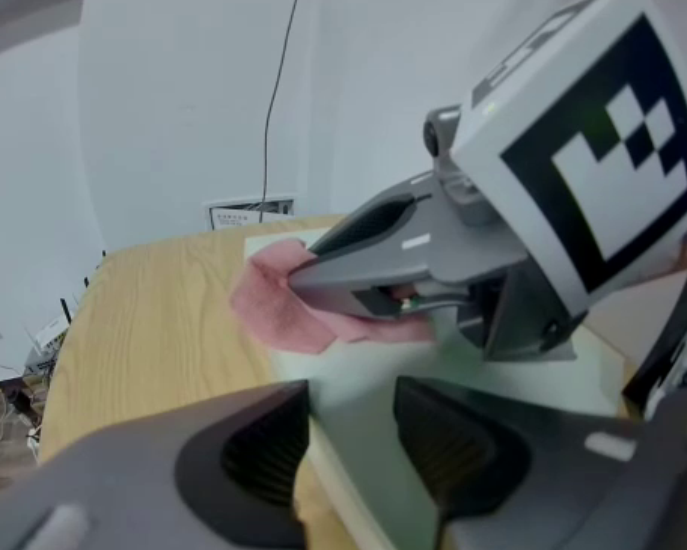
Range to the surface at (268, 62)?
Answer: 0.490 m
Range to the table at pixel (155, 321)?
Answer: 0.202 m
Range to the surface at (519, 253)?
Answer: 0.064 m
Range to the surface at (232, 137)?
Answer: 0.569 m
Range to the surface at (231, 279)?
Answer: 0.276 m
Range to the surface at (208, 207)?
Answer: 0.644 m
